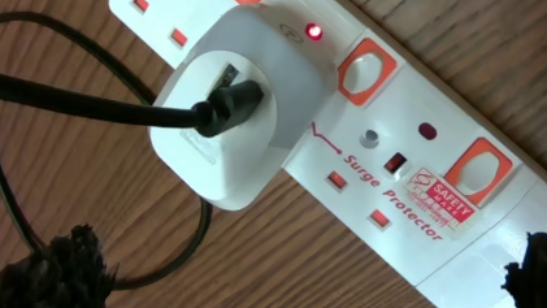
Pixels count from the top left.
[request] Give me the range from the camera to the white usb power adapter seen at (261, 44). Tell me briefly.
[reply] It's 12.9 cm away.
